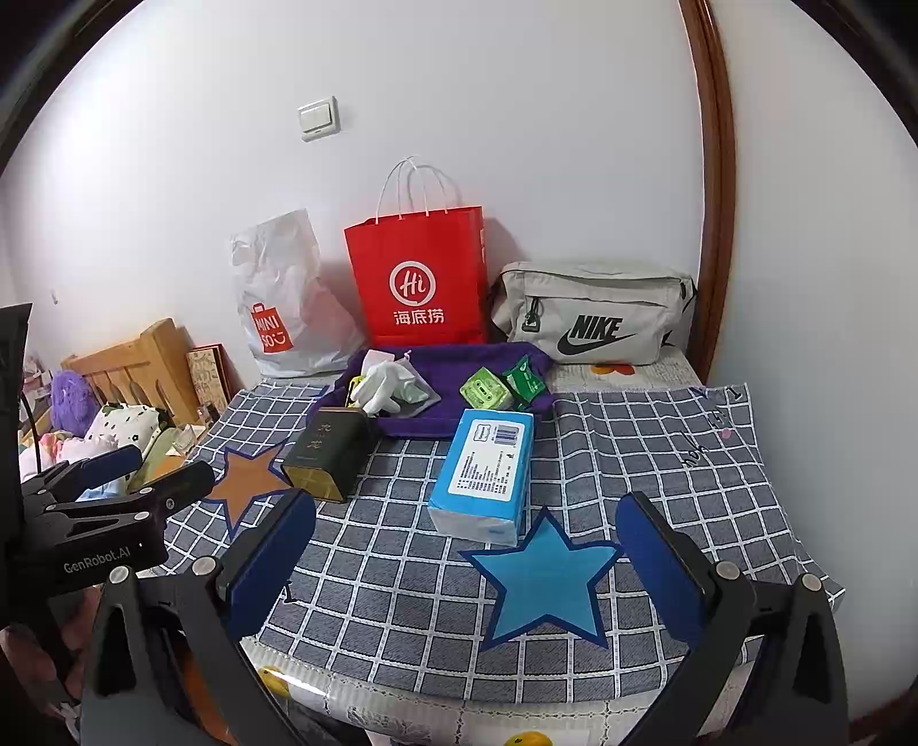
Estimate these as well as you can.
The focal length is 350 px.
> After turning the picture upside down, would the blue star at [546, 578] end up nearer the bottom edge than the green wipes packet at [521, 379]?
No.
> Suppose the tissue pack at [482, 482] and the green wipes packet at [521, 379] traded spots. Would the tissue pack then be farther from the camera than the green wipes packet at [521, 379]?
Yes.
> If a printer prints this photo starting from its bottom edge, which of the blue star or the green wipes packet at [521, 379] gets printed first?
The blue star.
> First claim: the blue star is closer to the camera than the green wipes packet at [521, 379]. Second claim: the green wipes packet at [521, 379] is closer to the camera than the blue star. Which should be accepted, the first claim or the second claim?
The first claim.
